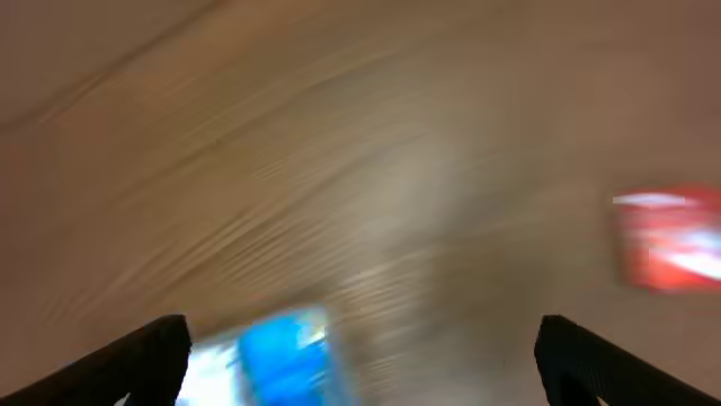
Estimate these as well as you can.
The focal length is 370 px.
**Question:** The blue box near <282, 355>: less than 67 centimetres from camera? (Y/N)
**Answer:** Y.

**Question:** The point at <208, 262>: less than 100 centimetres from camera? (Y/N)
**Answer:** Y.

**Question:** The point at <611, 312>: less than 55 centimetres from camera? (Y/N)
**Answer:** Y.

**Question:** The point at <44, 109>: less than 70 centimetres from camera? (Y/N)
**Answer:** Y.

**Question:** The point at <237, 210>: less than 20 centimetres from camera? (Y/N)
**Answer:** N.

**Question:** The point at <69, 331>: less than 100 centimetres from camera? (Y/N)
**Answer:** Y.

